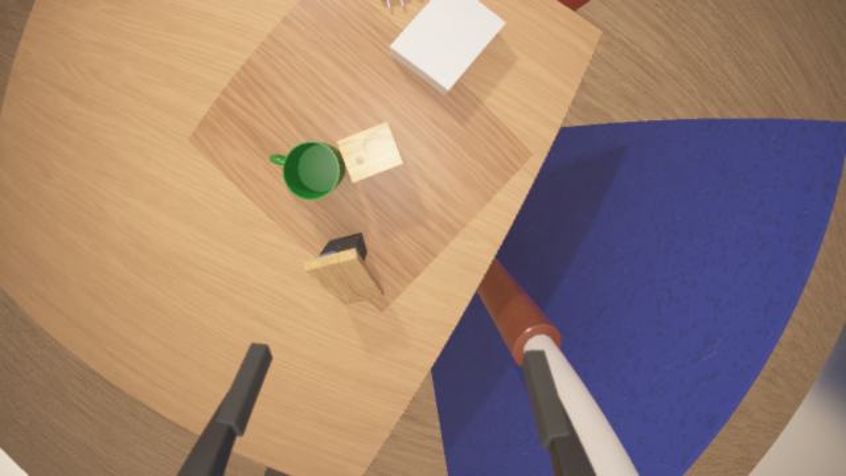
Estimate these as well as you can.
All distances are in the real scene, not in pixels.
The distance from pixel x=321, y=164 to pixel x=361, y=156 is 9.2 cm.
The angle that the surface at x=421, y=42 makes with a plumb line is 90°.
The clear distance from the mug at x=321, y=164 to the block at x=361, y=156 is 0.7 cm.
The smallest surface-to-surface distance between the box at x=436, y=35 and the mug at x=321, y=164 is 15.1 cm.
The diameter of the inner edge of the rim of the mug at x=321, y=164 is 7.0 cm.
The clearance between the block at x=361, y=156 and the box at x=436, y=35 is 8.2 cm.
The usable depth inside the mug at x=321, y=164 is 6.4 cm.
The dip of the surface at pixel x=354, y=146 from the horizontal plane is 0°.
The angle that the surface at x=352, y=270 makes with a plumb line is 39°.
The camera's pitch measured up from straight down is 14°.
